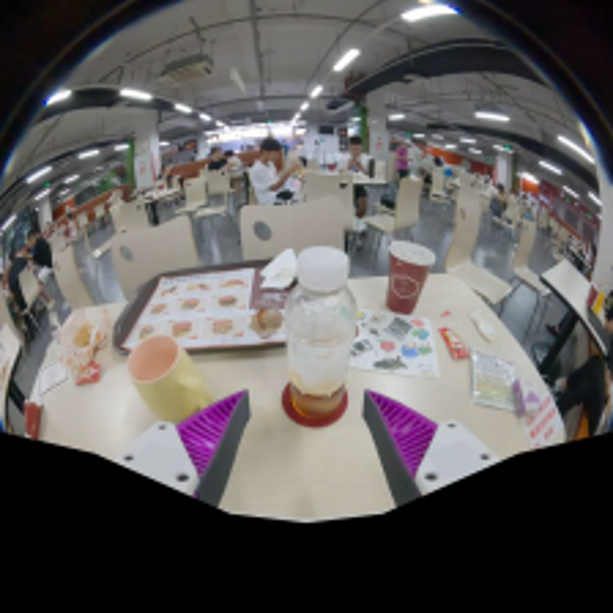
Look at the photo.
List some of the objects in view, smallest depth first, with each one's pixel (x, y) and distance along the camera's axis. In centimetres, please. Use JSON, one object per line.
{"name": "clear plastic bottle", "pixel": [321, 313], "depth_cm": 18.6}
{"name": "yellow mug", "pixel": [168, 381], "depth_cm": 23.2}
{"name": "red round coaster", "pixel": [291, 411], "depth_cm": 29.1}
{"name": "clear plastic packet", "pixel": [493, 376], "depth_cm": 30.2}
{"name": "red sauce packet", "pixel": [455, 346], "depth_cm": 37.0}
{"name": "red paper cup", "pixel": [409, 266], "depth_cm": 38.0}
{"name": "brown serving tray", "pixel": [261, 299], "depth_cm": 48.0}
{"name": "crumpled white napkin", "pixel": [280, 272], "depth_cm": 53.2}
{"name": "beige chair", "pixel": [138, 255], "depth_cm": 67.2}
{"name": "beige chair", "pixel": [266, 231], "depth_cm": 72.0}
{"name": "beige chair", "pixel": [458, 261], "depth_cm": 128.3}
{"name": "beige chair", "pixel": [318, 187], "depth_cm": 157.1}
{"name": "beige chair", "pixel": [406, 214], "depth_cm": 173.2}
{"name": "beige chair", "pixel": [192, 187], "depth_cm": 288.4}

